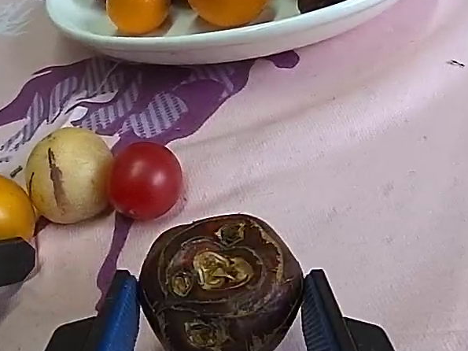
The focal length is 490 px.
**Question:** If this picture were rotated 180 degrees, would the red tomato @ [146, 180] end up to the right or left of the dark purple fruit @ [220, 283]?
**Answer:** right

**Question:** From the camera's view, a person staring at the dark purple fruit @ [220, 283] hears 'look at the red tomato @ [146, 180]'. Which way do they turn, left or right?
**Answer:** left

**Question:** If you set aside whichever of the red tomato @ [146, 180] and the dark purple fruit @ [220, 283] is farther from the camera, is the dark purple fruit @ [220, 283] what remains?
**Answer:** yes

